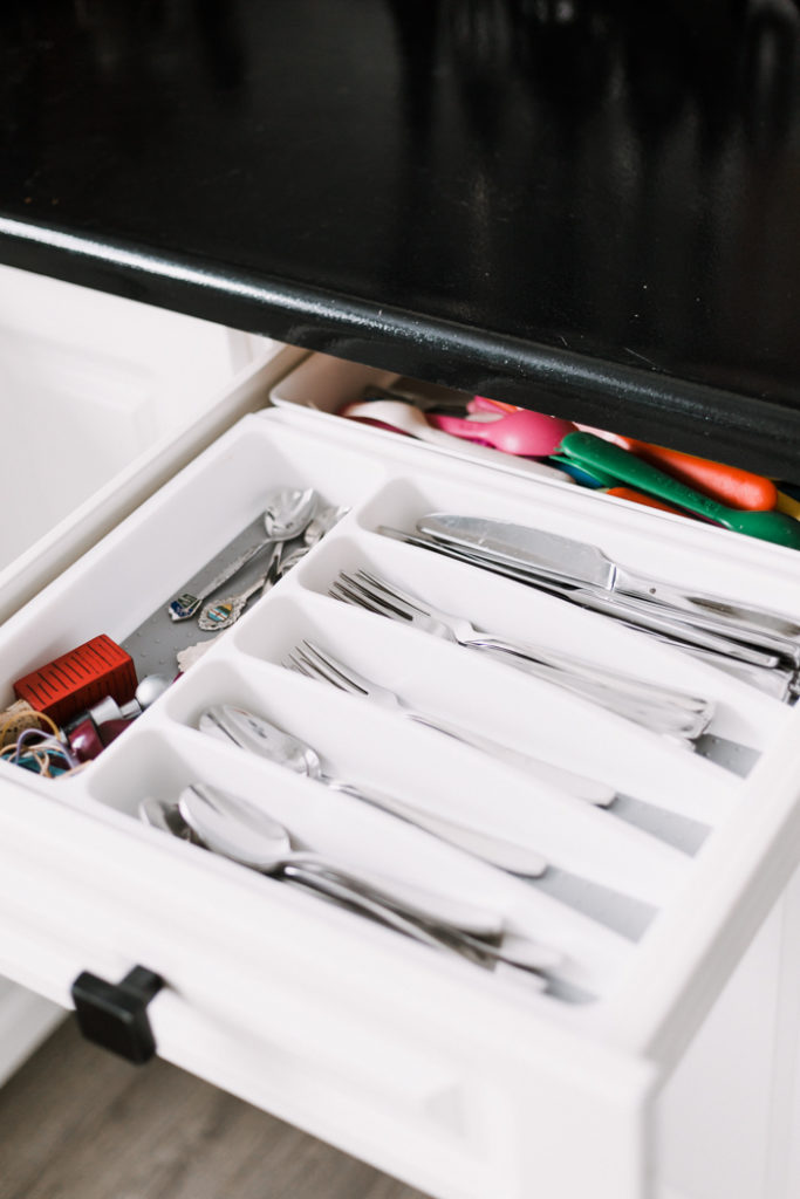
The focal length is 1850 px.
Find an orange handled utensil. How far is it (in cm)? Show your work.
Pixel: (703, 472)
Edge pixels: (579, 427), (775, 501)
Size in pixels = sqrt((775 - 579)^2 + (501 - 427)^2) = 210 px
Real size ≈ 11.0 cm
Depth = focal length * real size / size in pixels = 1850 * 11.0 / 210 = 96.9 cm
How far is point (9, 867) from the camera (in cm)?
79.1
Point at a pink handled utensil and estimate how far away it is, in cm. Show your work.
Pixel: (508, 431)
Edge pixels: (429, 422), (573, 432)
Size in pixels = sqrt((573 - 429)^2 + (432 - 422)^2) = 144 px
Real size ≈ 8.0 cm
Depth = focal length * real size / size in pixels = 1850 * 8.0 / 144 = 102.8 cm
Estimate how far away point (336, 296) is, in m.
0.938
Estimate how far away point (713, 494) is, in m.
0.974
